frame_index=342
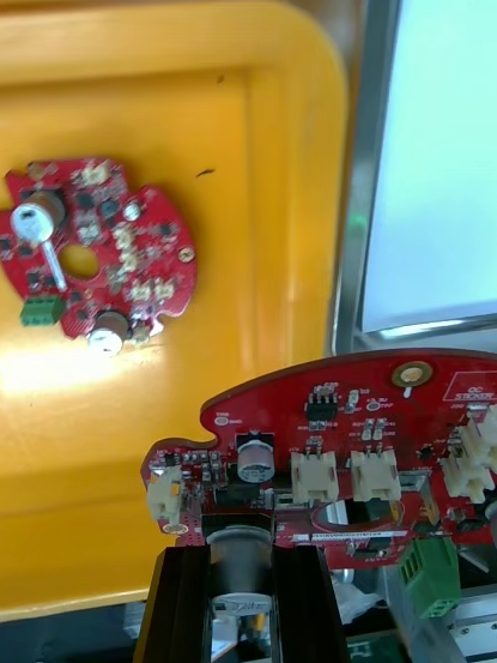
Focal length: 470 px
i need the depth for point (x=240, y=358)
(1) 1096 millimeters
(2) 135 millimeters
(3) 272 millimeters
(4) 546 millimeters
(3) 272 millimeters
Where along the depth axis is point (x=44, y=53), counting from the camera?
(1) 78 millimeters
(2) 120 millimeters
(2) 120 millimeters
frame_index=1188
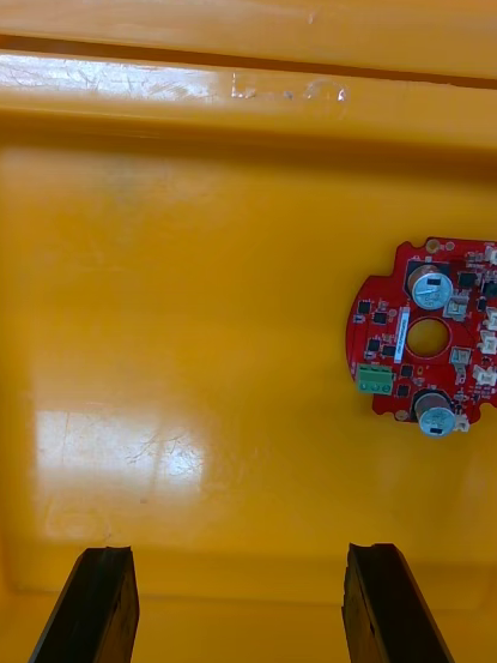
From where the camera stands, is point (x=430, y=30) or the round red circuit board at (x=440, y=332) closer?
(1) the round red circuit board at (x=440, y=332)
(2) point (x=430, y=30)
(2) point (x=430, y=30)
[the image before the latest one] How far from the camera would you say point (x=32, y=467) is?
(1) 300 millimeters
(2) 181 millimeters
(1) 300 millimeters
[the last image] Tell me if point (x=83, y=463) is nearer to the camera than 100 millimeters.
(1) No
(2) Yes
(1) No
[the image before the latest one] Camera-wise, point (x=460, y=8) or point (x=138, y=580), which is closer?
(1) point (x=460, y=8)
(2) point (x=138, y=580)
(1) point (x=460, y=8)
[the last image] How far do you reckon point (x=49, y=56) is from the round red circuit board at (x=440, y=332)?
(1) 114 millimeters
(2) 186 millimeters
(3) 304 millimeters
(2) 186 millimeters
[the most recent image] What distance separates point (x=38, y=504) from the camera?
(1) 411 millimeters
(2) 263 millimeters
(2) 263 millimeters
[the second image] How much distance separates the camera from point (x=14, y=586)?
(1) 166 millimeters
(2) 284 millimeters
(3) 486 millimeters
(2) 284 millimeters
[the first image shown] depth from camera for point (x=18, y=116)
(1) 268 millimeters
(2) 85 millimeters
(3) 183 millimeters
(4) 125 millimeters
(3) 183 millimeters
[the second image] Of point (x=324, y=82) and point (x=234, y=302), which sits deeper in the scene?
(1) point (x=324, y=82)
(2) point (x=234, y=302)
(2) point (x=234, y=302)
